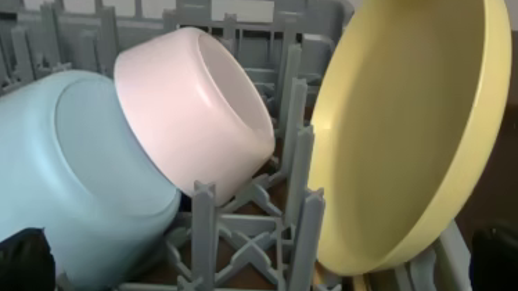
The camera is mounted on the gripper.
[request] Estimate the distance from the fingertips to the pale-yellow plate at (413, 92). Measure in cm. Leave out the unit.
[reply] 19.4
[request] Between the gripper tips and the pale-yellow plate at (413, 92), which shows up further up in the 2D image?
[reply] the pale-yellow plate at (413, 92)
